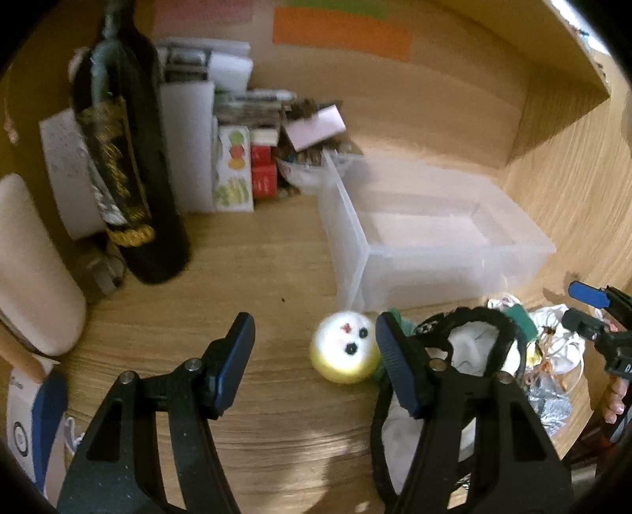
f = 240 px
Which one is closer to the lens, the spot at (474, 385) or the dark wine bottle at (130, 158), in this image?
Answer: spot at (474, 385)
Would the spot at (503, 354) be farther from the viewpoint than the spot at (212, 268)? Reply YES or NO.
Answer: NO
